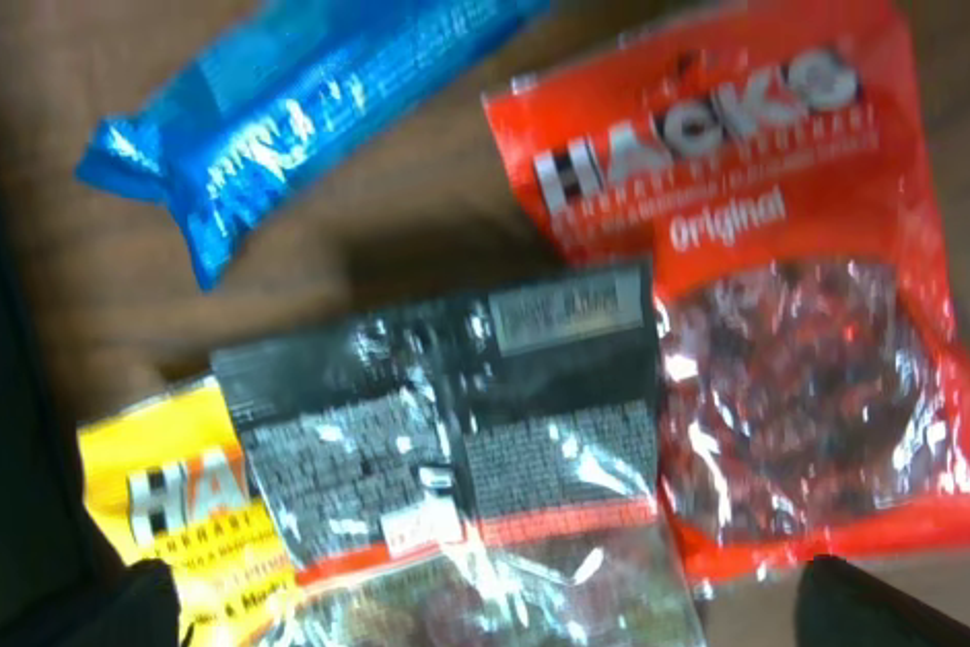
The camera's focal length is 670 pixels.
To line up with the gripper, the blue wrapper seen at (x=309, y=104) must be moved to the right in this image.
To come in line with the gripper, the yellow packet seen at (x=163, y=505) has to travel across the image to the right.
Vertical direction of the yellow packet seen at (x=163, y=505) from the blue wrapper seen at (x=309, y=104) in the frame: down
